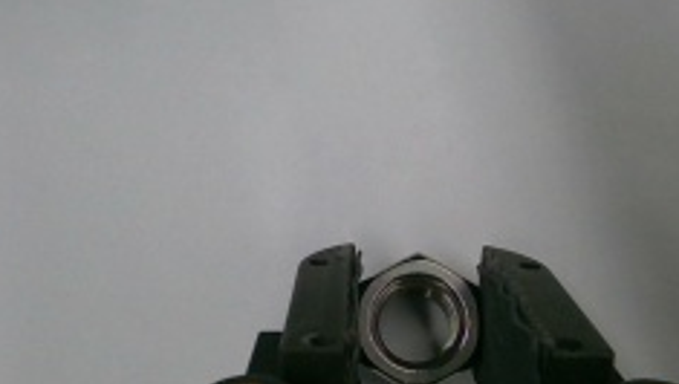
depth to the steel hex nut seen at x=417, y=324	9.6 centimetres
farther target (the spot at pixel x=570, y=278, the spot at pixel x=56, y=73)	the spot at pixel x=56, y=73
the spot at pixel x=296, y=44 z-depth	13.5 centimetres
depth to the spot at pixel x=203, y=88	13.4 centimetres
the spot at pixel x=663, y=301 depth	10.9 centimetres
